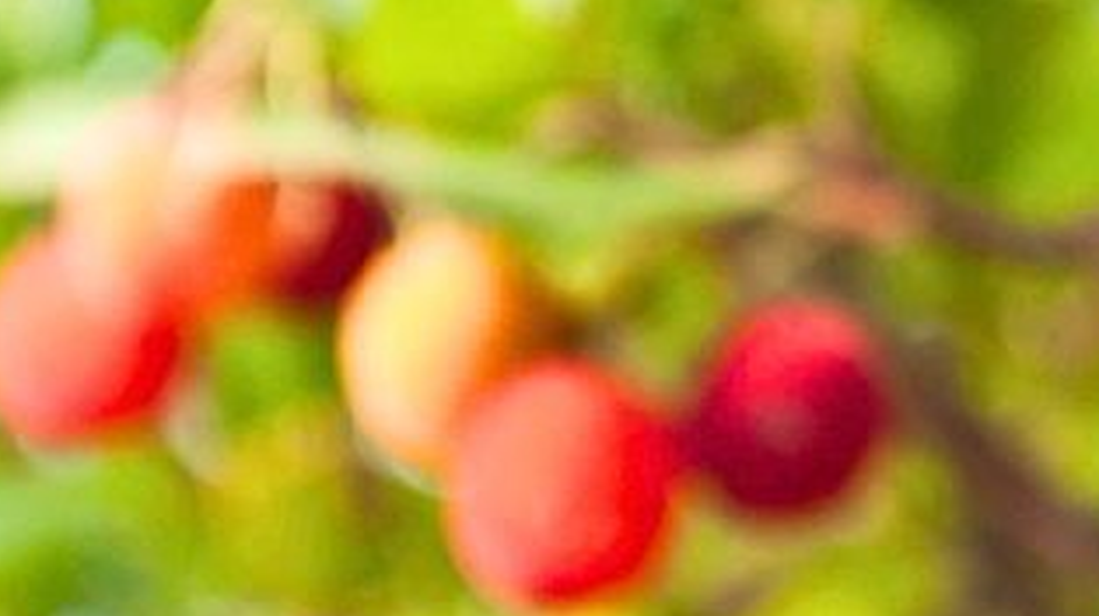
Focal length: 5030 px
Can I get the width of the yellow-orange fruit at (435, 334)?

Maybe 2.1 cm.

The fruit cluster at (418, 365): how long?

Around 7.6 cm long.

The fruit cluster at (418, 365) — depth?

The fruit cluster at (418, 365) sits about 42.6 cm away.

